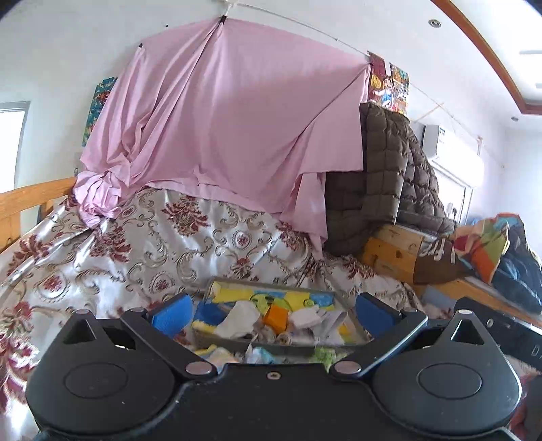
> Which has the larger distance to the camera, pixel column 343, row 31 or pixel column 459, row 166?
It's pixel column 459, row 166.
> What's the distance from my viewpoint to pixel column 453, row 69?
It's 1.518 meters away.
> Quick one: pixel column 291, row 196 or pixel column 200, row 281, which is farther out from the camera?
I think pixel column 291, row 196.
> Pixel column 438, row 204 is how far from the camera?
About 0.964 meters from the camera.
